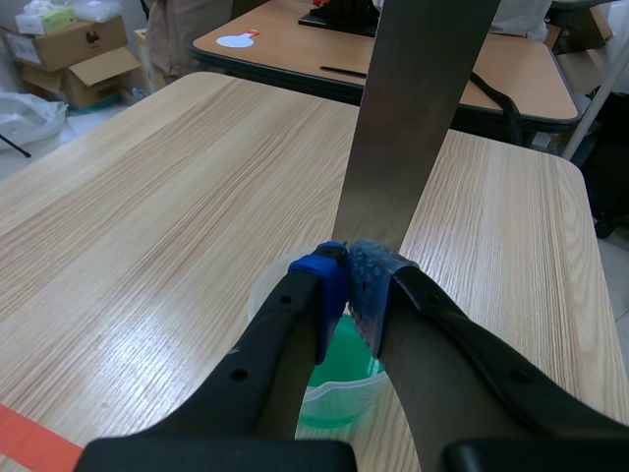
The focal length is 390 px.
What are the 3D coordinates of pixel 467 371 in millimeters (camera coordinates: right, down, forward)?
(28, 24, 73)

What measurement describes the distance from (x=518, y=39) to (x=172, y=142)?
2.626 ft

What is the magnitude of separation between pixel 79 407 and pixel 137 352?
0.05 meters

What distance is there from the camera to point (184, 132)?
48.6cm

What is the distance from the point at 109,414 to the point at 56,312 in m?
0.10

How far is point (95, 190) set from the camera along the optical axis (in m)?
0.39

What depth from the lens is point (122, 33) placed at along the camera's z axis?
6.282ft

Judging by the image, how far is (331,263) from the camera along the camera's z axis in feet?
0.38

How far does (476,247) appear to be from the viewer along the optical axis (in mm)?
374

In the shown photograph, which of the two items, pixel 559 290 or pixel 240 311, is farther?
pixel 559 290

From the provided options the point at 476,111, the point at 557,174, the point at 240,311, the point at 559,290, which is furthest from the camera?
the point at 476,111

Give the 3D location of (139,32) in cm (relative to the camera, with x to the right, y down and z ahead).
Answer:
(-84.6, -100.2, 181.3)

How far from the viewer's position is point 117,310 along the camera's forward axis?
29.6cm

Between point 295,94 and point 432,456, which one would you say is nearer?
point 432,456

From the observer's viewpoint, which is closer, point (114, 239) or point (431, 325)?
point (431, 325)

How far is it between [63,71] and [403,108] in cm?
217.9

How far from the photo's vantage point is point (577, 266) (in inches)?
14.44

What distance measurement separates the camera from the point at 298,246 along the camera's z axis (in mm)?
360

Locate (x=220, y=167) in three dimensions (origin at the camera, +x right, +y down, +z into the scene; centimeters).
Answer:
(-11.0, -8.7, 43.8)

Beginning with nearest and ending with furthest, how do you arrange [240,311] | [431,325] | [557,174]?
[431,325] < [240,311] < [557,174]

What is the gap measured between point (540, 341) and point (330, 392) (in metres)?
0.19

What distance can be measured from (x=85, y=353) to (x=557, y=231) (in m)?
0.45

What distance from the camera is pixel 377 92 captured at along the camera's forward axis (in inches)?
6.40
